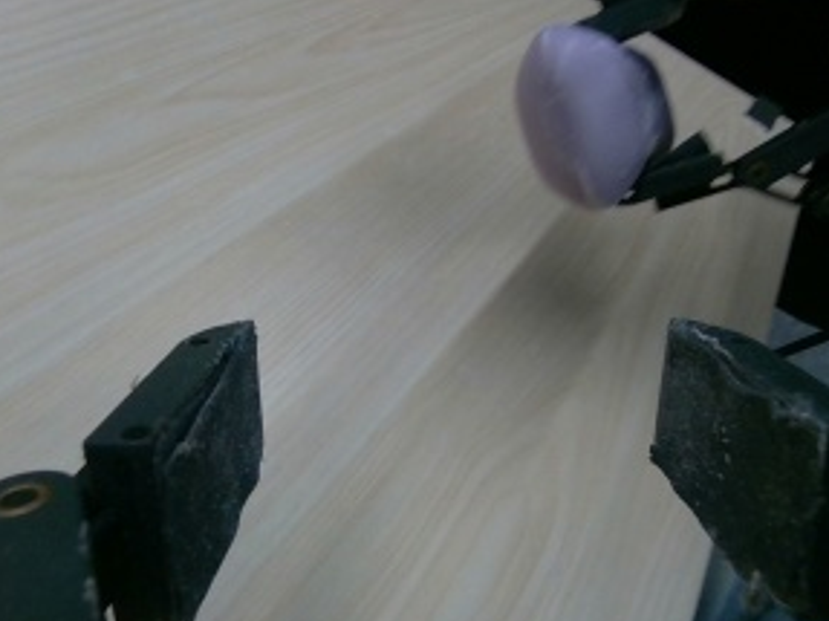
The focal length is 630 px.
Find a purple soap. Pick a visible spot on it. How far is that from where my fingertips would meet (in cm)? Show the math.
Where the fingertips would meet: pixel (466, 356), depth ~ 11.4 cm
Purple soap: pixel (590, 90), depth ~ 16.7 cm
Ahead = object depth - fingertip depth = 16.7 - 11.4 = 5.3 cm
Right of the fingertips ~ 3.8 cm
Down from the fingertips ~ -6.7 cm
Total distance = sqrt(ahead**2 + right**2 + down**2) = sqrt(5.3**2 + 3.8**2 + (-6.7)**2) = 9.3 cm
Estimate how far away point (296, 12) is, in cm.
33.9
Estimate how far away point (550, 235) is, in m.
0.29
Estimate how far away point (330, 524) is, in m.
0.17
